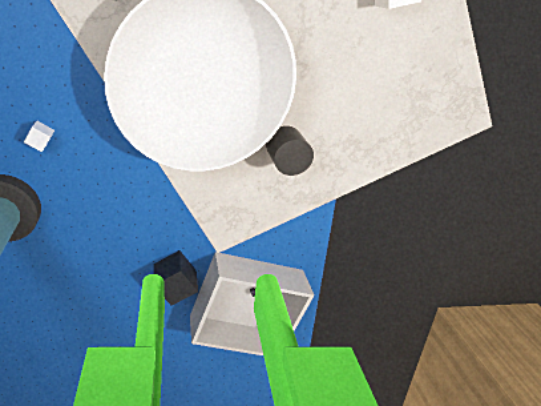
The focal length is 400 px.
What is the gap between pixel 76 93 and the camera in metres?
0.413

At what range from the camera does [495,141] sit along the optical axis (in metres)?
1.421

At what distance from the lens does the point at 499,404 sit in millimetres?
1524

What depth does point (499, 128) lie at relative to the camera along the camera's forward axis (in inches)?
55.04

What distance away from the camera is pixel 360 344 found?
1816 millimetres

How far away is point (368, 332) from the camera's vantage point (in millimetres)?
1785

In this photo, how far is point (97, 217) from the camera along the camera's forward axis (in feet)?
1.645

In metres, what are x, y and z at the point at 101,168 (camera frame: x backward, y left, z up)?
(-0.467, 0.214, 0.043)

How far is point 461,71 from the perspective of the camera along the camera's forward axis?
0.514 metres

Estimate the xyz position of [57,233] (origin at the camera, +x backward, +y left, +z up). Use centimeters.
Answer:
(-50.0, 29.0, -4.2)
